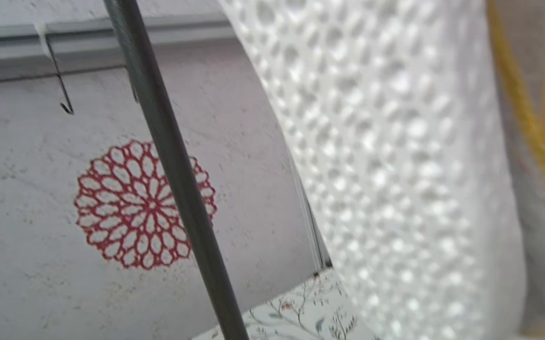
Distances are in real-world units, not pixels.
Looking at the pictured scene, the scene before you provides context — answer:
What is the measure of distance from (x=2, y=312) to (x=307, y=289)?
37.4cm

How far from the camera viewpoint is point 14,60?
1.399 ft

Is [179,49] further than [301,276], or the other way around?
[301,276]

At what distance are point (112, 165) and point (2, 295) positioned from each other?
7.46 inches

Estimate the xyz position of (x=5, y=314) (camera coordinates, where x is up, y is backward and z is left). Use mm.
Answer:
(-170, -454, 317)

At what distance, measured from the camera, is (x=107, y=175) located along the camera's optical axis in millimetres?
485

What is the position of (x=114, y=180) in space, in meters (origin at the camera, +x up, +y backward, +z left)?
(-0.018, -0.487, 0.203)

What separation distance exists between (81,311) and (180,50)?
14.04 inches

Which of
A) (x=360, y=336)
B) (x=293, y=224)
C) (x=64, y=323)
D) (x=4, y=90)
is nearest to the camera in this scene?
(x=360, y=336)

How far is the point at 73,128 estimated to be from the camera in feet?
1.543

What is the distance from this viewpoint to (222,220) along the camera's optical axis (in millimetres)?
535

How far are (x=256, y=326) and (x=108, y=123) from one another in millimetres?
314

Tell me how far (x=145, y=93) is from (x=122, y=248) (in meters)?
0.340

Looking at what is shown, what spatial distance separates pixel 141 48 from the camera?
8.39 inches

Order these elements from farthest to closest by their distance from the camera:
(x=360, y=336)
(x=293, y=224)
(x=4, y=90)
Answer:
(x=293, y=224), (x=4, y=90), (x=360, y=336)

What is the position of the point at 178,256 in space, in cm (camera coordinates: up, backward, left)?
(-12.4, -51.4, 13.6)

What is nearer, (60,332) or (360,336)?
(360,336)

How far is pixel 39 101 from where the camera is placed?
1.498ft

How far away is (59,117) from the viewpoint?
18.31 inches

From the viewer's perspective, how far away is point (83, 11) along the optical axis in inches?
18.56

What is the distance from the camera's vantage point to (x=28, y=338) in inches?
18.10

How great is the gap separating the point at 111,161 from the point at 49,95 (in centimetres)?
9.1

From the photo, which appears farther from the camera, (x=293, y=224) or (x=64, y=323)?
(x=293, y=224)
